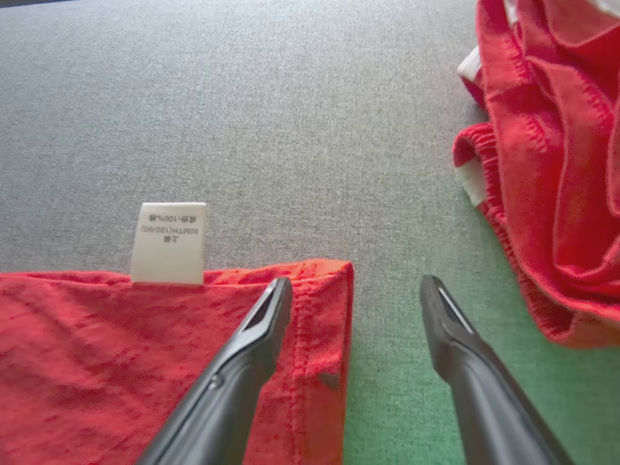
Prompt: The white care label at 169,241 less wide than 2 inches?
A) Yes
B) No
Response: A

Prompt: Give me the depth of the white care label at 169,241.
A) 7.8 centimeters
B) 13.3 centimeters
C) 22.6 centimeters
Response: B

